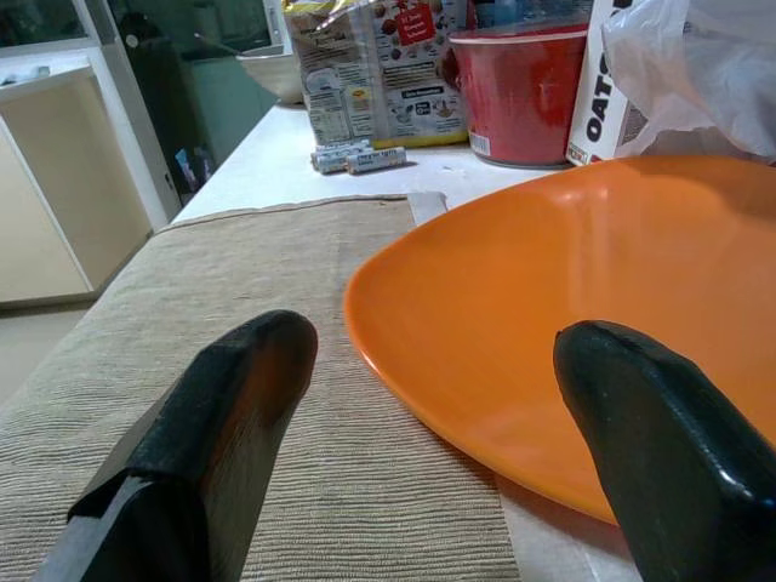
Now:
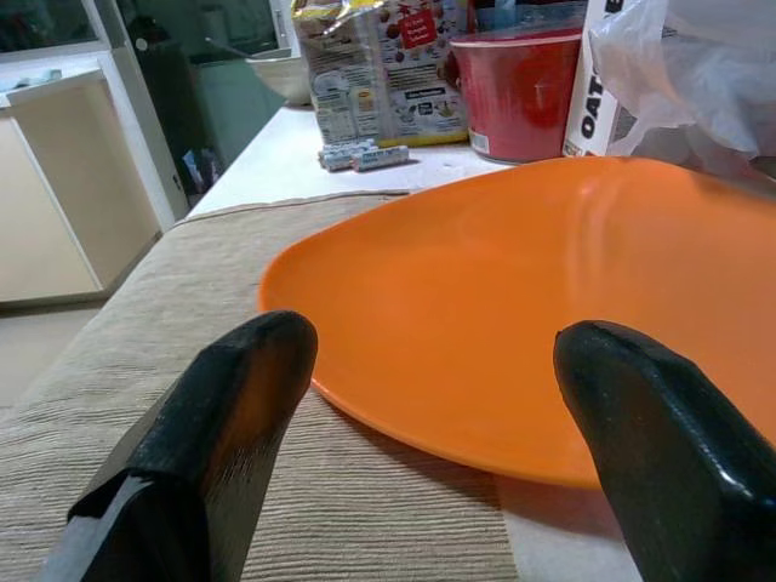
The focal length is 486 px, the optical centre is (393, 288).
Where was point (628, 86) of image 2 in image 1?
[643, 85]
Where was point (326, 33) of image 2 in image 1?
[319, 29]
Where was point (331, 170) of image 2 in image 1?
[325, 173]
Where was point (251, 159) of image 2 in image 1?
[241, 160]
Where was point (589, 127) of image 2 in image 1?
[596, 130]
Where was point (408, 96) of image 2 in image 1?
[404, 95]
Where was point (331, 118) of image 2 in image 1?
[324, 118]
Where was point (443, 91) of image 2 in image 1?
[441, 90]
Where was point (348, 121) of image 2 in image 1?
[342, 121]
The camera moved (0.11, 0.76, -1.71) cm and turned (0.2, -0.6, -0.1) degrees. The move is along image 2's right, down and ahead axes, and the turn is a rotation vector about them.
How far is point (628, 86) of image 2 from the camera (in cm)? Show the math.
Match in image 1: (643, 85)
Lens distortion: small
With the camera's turn undone = (643, 85) rotated by (-0.2, 0.6, 0.1) degrees = (649, 86)
Disparity in x = 649 - 628 = 21 px
Pixels from centre = 649 - 393 = 256 px
Depth = (focal length * move right - pixels from centre * move ahead) / disparity = (486 * 0.11 - 256 * (-1.71)) / 21 = (53.46 - (-437.76)) / 21 = 491.22 / 21 = 23.4 cm
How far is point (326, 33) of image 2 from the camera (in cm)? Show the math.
Match in image 1: (319, 29)
Lens distortion: small
With the camera's turn undone = (319, 29) rotated by (-0.2, 0.6, 0.1) degrees = (325, 31)
Disparity in y = 31 - 33 = -2 px, too small to triangulate
Depth: about 39.7 cm
